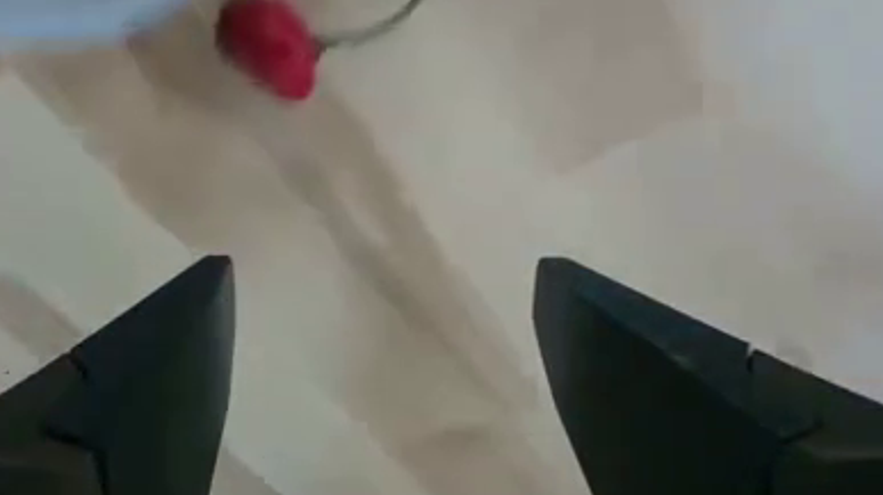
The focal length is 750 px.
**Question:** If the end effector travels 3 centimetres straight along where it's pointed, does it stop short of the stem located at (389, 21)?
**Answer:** Yes

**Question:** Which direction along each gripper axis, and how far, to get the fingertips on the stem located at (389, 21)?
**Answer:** Right by 0.1 centimetres, up by 2.9 centimetres and forward by 6.5 centimetres

